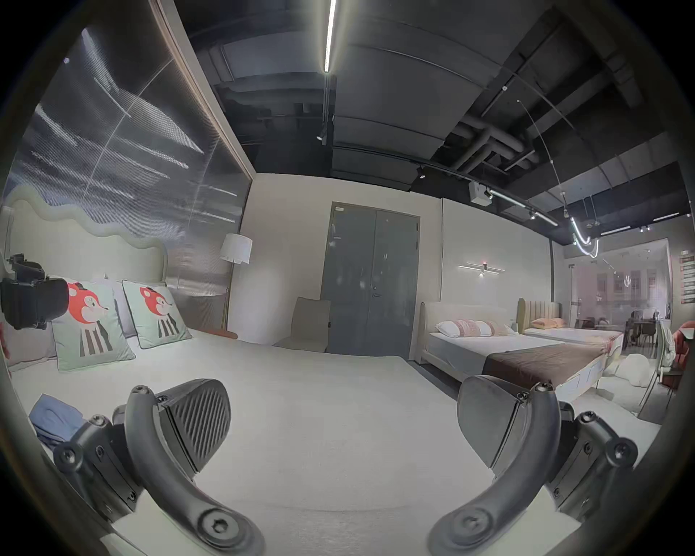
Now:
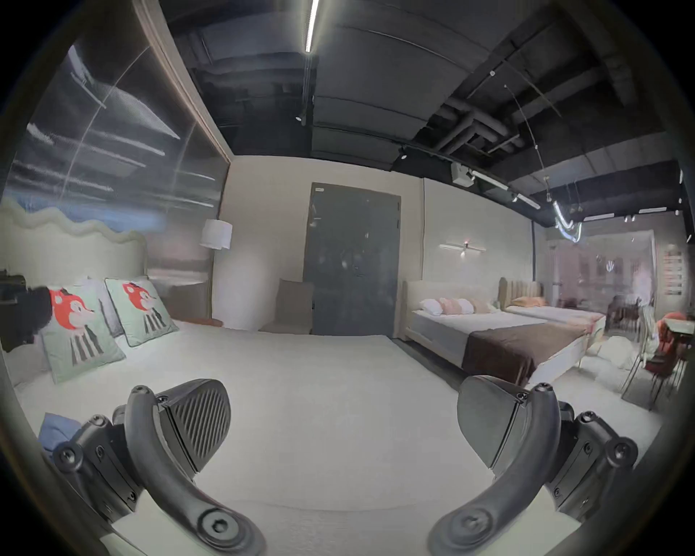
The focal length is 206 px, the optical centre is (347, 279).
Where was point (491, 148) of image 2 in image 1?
[508, 166]
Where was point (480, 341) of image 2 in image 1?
[498, 363]
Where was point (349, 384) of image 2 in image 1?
[362, 403]
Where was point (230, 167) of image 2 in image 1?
[252, 184]
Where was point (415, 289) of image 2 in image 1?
[433, 311]
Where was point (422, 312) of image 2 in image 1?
[440, 334]
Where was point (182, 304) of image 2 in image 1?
[199, 315]
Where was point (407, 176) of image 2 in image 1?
[426, 196]
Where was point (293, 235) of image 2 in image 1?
[312, 254]
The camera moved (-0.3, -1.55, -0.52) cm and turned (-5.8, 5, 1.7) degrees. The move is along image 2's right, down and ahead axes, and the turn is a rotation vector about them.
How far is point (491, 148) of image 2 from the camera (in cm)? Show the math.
Same point in image 1: (508, 166)
Lens distortion: too large to triangulate
Depth ≈ 271.4 cm
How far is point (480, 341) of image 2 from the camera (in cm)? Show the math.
Same point in image 1: (498, 363)
Lens distortion: too large to triangulate
Depth ≈ 149.7 cm
